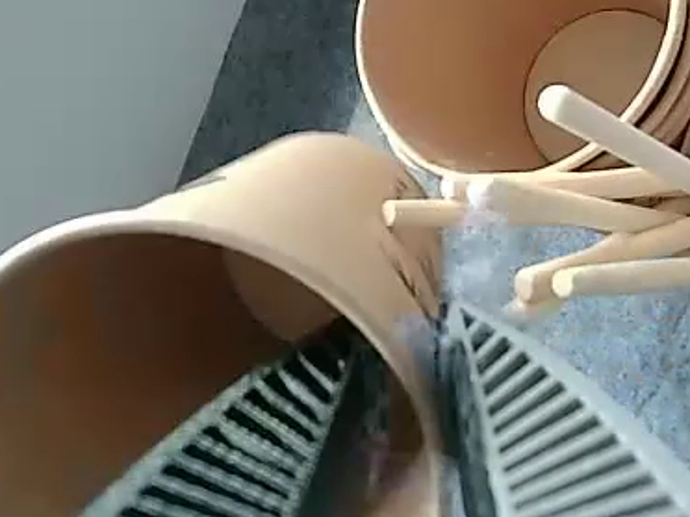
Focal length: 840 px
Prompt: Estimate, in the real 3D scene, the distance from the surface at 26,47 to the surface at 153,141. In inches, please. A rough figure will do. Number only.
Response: 4

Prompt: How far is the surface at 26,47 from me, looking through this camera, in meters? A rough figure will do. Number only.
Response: 0.40

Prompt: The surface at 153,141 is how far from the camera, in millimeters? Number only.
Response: 474

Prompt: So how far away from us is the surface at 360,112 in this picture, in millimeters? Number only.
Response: 419

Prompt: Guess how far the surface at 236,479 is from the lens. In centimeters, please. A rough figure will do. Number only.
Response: 10

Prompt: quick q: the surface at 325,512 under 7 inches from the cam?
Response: Yep

